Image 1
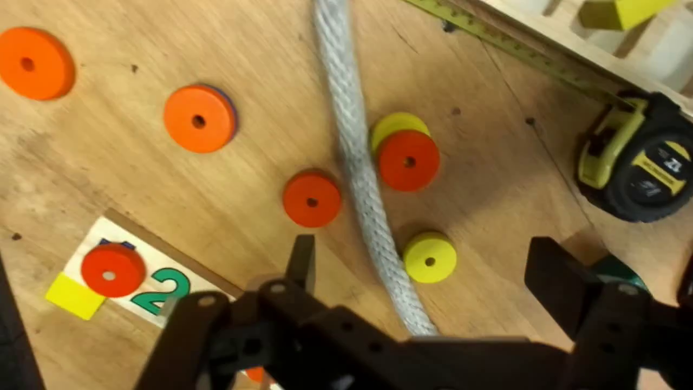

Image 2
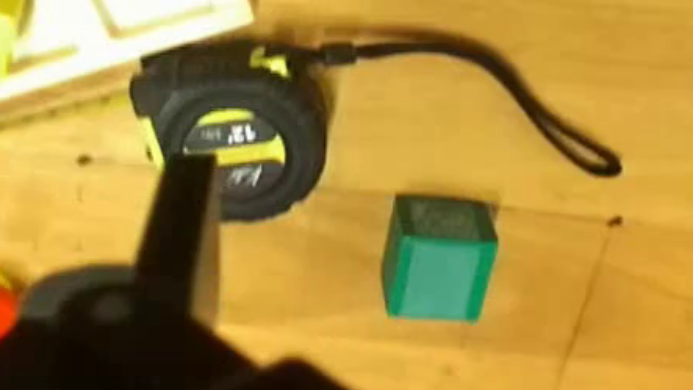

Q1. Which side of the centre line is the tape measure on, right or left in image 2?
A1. Left.

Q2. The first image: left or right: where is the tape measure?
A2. Right.

